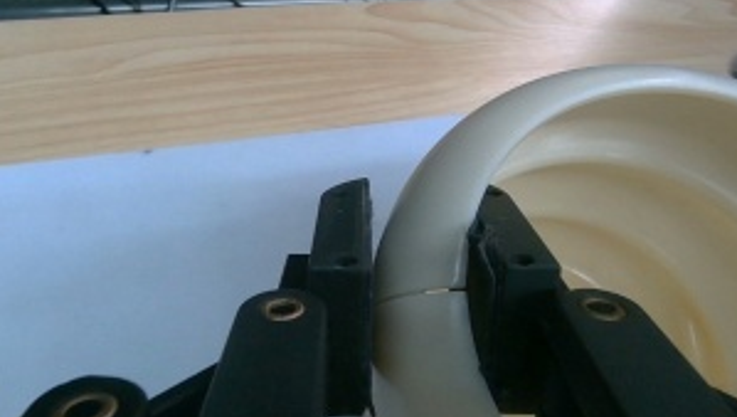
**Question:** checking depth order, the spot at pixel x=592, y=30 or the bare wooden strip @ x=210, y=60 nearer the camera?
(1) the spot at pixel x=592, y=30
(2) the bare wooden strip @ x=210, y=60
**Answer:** 2

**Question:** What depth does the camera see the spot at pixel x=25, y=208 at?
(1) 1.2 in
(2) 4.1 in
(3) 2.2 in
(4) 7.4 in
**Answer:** 4

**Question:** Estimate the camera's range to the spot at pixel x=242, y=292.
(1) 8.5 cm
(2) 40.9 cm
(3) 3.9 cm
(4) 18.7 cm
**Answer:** 4

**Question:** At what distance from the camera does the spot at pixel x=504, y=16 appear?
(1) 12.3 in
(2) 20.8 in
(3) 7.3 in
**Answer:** 1

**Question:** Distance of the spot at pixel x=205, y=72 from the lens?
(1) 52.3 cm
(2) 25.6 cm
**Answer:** 2

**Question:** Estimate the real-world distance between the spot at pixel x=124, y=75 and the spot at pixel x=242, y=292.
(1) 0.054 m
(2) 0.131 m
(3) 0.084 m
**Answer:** 2

